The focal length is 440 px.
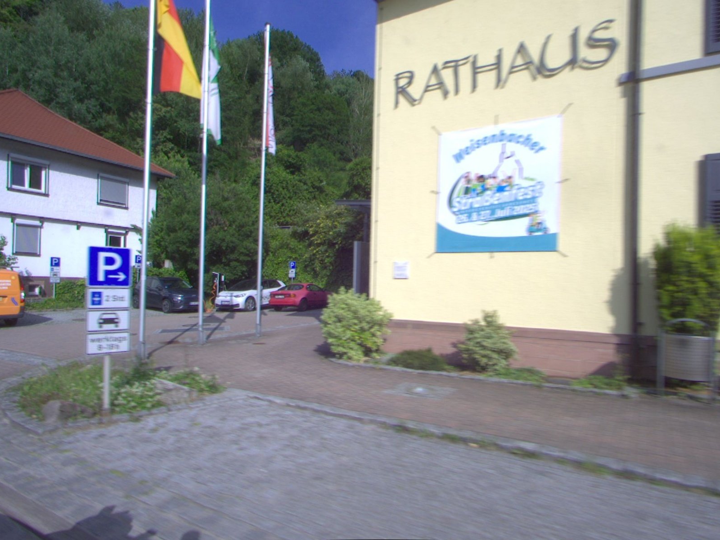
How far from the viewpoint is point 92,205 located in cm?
2385

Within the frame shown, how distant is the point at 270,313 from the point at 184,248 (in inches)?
281

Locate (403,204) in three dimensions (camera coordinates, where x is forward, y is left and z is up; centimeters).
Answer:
(809, -80, 115)

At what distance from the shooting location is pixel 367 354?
26.6ft

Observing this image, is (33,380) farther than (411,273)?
No

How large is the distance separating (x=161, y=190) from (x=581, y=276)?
1275 inches

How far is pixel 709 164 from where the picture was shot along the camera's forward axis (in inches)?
218

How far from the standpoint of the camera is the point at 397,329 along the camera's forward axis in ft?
26.1

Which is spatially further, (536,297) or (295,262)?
(295,262)

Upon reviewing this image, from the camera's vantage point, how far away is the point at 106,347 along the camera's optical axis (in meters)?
4.83

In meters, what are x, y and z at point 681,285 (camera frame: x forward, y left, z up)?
(5.19, -3.90, -0.19)

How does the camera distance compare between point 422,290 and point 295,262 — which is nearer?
point 422,290

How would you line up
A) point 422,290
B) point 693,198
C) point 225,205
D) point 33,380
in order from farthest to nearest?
point 225,205, point 422,290, point 33,380, point 693,198

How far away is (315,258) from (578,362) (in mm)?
19842

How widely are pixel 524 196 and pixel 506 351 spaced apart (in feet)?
7.77

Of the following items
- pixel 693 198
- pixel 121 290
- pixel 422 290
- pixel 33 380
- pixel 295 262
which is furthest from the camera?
pixel 295 262

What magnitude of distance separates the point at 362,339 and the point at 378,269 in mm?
1373

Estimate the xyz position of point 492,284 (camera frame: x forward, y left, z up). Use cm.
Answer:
(713, -217, -22)

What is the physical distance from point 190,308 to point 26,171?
13266mm

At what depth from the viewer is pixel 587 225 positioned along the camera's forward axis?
251 inches

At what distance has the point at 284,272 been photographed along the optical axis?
26.5 meters

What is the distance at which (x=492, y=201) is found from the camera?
7.14m

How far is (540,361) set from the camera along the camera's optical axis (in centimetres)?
657
